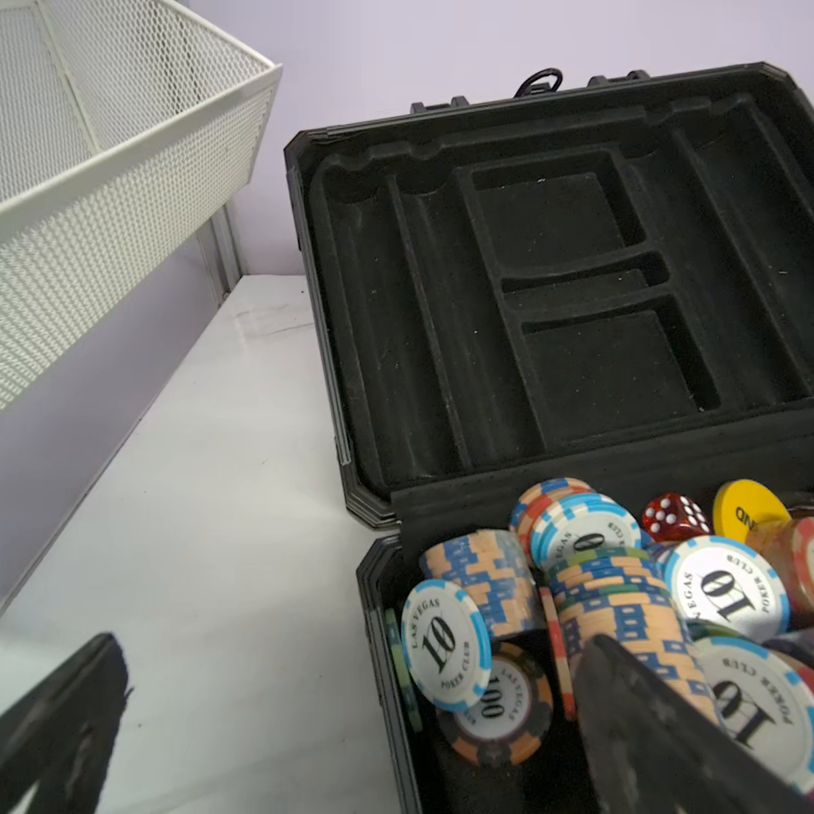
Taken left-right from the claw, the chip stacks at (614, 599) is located 0.086 m right.
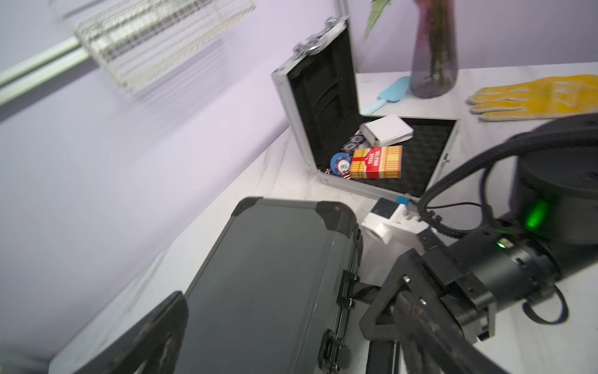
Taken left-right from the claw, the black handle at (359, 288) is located 0.072 m right.
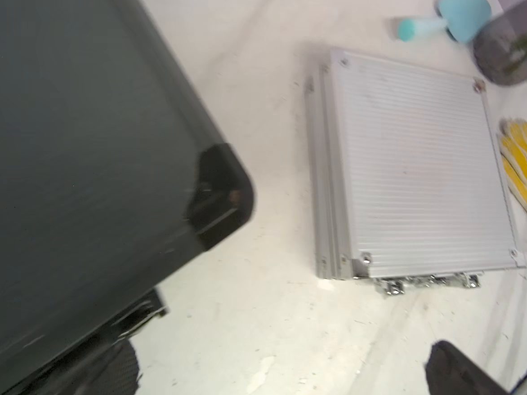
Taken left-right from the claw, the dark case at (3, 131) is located 0.147 m left.
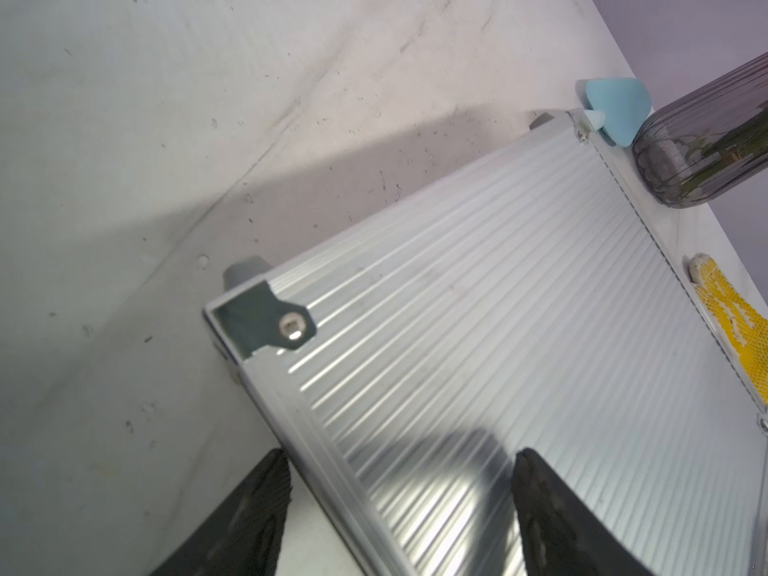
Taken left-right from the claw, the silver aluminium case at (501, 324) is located 0.033 m right.
